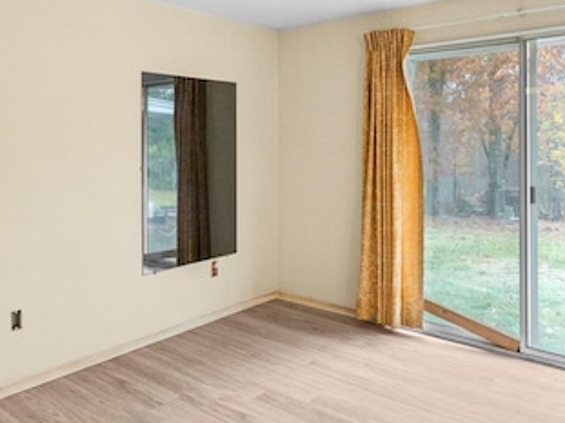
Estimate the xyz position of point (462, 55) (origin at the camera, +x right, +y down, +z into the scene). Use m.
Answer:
(1.20, -1.06, 3.71)

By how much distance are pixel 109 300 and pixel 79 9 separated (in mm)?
1803

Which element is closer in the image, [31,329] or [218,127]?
[31,329]

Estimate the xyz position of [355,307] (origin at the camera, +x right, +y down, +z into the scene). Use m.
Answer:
(0.54, 0.72, 4.44)

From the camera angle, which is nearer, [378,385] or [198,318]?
[378,385]

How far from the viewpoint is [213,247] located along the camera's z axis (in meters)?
4.11

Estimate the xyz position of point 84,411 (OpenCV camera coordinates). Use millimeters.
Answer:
(-995, 983, 2776)

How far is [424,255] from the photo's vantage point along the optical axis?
4050 millimetres

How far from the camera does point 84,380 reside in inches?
122

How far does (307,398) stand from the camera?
119 inches

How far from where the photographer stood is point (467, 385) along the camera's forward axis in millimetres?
3242

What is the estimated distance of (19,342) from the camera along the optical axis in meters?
2.97

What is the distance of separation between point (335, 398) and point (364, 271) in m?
1.30

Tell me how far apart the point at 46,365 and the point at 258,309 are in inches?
70.2

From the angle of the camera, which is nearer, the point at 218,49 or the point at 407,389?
the point at 407,389

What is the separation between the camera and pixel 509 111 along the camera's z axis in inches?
140

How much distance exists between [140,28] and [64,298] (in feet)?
5.79

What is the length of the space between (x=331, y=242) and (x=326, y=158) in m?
0.67

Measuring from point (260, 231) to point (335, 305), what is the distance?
32.9 inches

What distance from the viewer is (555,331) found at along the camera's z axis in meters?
3.61

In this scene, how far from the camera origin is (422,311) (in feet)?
13.2
